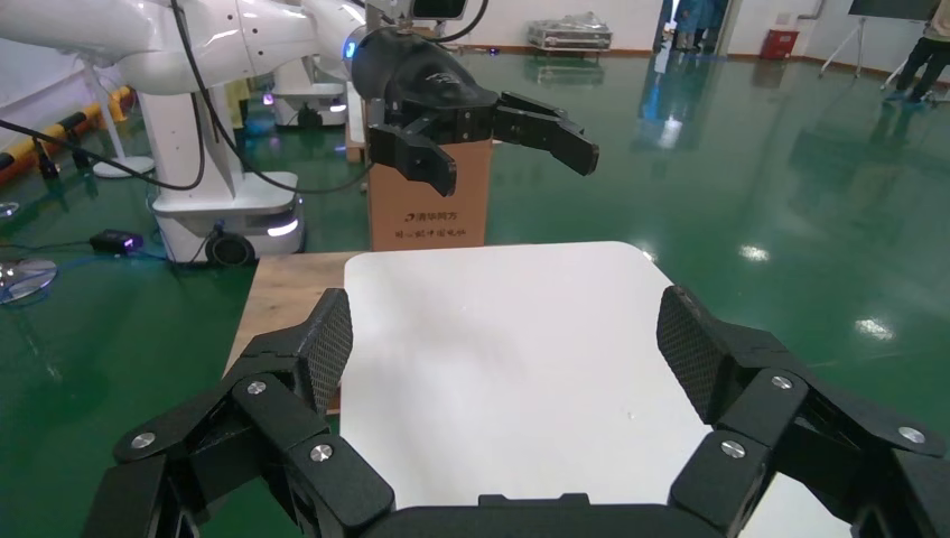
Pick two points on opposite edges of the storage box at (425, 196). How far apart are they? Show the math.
True size ≈ 44.8 cm
Edges: (368, 199), (487, 193)
Apparent size = √((487 − 368)² + (199 − 193)²) = 119 px
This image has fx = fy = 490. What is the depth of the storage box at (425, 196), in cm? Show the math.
Distance from the camera = focal length × true size ÷ apparent size = 490 × 44.8 ÷ 119 = 184.5 cm
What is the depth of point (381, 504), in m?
0.072
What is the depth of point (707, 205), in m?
3.291
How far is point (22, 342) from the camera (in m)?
2.074
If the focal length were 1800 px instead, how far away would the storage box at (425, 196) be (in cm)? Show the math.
Distance from the camera = focal length × true size ÷ apparent size = 1800 × 44.8 ÷ 119 = 677.6 cm
